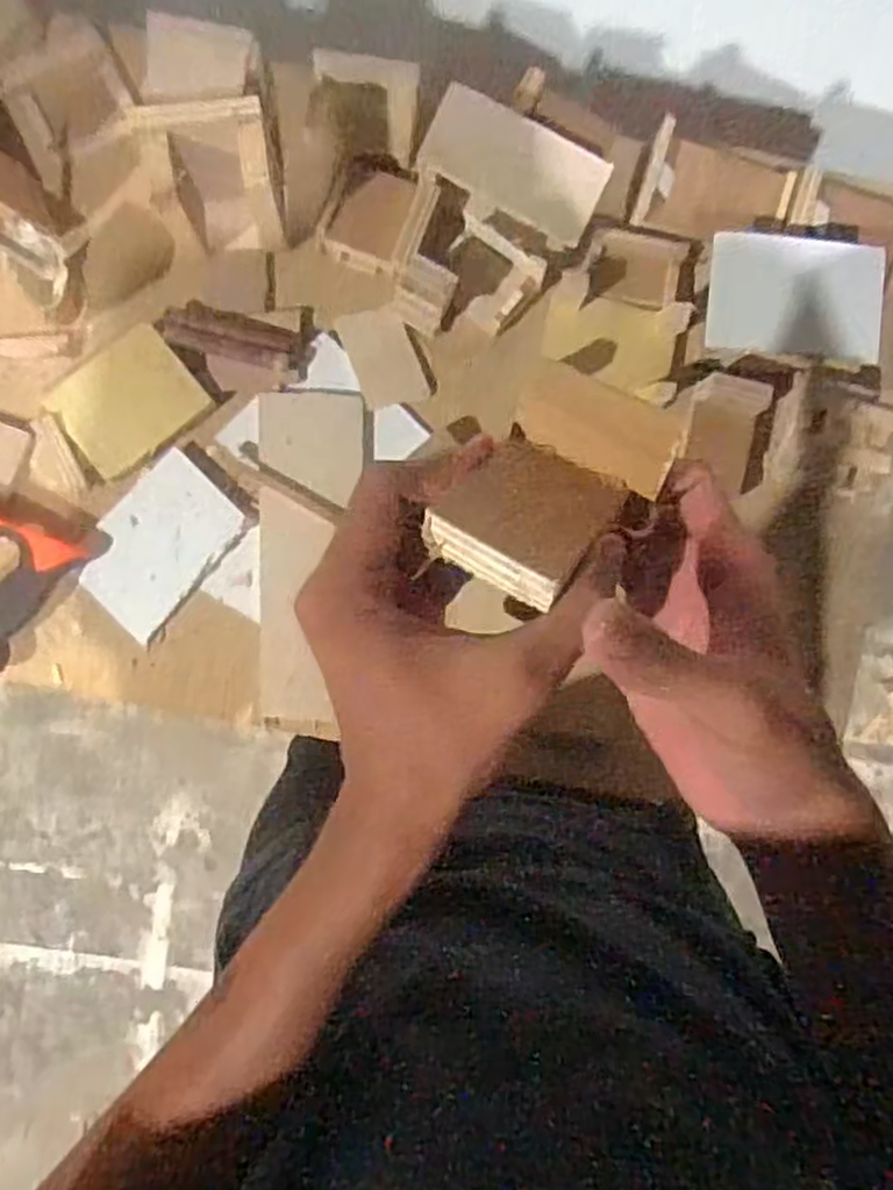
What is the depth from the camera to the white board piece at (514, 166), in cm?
61.5
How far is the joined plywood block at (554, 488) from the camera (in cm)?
28.8
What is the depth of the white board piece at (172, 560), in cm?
65.0
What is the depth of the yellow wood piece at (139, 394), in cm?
64.6
